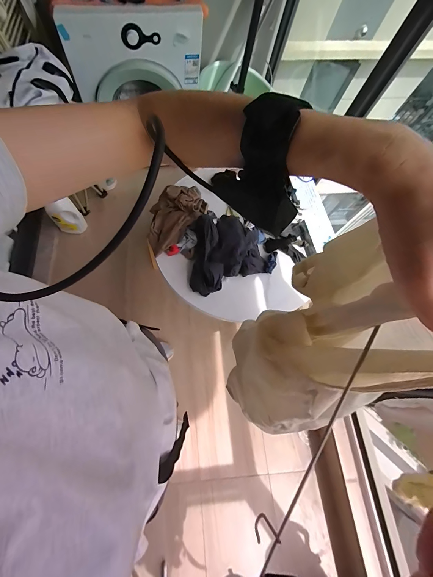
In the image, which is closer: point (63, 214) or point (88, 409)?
point (88, 409)

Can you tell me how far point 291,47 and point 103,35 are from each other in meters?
1.629

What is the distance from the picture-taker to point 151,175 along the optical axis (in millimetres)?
126

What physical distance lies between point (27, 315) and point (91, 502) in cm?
12.7

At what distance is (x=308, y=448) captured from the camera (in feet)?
4.395

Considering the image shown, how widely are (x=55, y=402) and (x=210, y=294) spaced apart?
899mm

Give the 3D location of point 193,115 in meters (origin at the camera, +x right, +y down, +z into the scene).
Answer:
(-0.020, -0.146, 0.202)

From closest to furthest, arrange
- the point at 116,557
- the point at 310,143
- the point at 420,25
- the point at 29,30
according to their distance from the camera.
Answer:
the point at 310,143, the point at 116,557, the point at 420,25, the point at 29,30

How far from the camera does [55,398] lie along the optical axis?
0.179 metres

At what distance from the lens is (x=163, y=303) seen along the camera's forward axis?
5.450ft

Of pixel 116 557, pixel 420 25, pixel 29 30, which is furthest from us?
pixel 29 30

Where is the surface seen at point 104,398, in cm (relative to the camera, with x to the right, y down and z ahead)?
(-9.3, 8.6, 21.6)

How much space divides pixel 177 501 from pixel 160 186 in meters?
1.626

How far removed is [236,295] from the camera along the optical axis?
109.1 centimetres

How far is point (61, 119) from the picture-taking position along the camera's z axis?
0.179 metres

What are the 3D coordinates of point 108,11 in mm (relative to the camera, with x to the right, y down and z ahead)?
(-433, -1108, 876)

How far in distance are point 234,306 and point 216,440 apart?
0.676m

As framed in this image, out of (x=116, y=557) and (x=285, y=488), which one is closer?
(x=116, y=557)

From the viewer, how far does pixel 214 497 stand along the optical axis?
125.8cm

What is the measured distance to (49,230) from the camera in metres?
1.427

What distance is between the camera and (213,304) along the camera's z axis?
3.529 ft

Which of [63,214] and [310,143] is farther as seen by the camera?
[63,214]

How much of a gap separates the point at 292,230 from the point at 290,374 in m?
0.957
